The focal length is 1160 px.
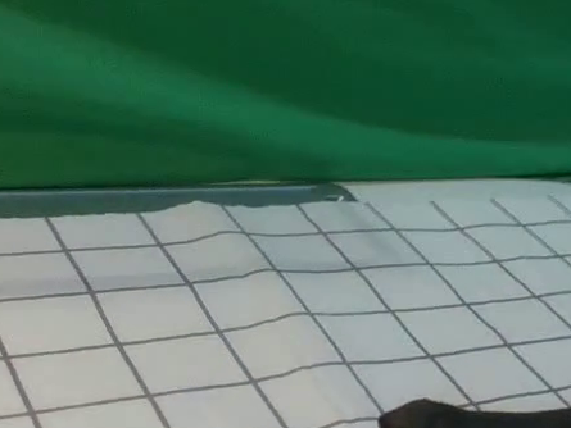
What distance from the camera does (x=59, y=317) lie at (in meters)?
0.536

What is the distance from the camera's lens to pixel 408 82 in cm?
71.2

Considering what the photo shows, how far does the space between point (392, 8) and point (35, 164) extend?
21.9 centimetres

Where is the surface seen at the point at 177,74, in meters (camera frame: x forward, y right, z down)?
(0.648, -0.058, -0.075)

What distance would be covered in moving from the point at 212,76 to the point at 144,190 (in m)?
0.074

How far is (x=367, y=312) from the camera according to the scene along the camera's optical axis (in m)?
0.586

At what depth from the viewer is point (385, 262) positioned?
2.094 feet

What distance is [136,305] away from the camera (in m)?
0.554

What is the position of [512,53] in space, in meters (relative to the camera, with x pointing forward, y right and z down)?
(0.734, 0.145, -0.103)

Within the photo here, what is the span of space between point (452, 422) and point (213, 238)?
0.200 metres

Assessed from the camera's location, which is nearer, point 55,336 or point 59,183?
point 55,336

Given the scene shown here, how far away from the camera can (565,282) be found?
25.69 inches

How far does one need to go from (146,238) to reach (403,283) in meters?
0.136

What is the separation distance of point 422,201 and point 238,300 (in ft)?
0.621

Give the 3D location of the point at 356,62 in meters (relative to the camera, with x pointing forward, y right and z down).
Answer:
(0.689, 0.042, -0.090)

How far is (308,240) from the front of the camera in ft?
2.128

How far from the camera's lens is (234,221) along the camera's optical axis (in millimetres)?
648

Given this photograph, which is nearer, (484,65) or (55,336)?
(55,336)

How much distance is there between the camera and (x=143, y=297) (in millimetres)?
561

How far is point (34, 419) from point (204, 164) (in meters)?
0.235
